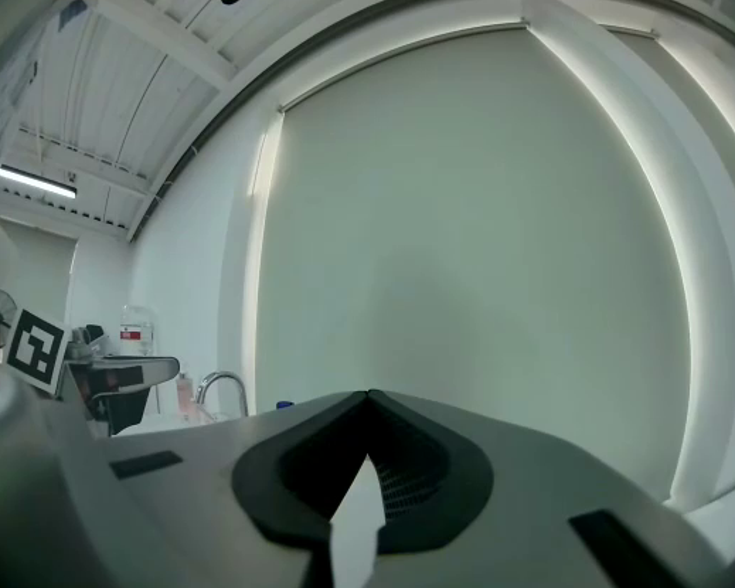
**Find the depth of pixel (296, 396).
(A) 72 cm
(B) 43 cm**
A

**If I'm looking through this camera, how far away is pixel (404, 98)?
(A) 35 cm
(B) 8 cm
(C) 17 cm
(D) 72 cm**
D

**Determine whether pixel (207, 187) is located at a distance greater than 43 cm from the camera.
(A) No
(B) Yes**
B

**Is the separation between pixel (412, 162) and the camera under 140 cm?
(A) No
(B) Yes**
B

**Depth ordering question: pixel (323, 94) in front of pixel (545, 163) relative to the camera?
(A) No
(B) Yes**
A

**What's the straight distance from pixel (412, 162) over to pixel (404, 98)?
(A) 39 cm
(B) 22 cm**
A

